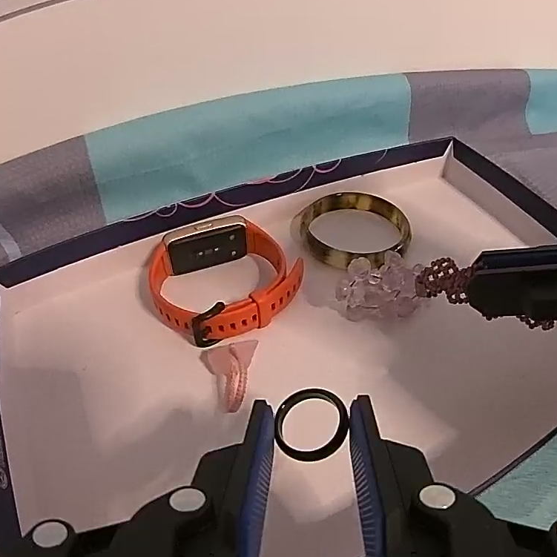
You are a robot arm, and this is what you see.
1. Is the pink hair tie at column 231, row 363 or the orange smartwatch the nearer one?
The pink hair tie.
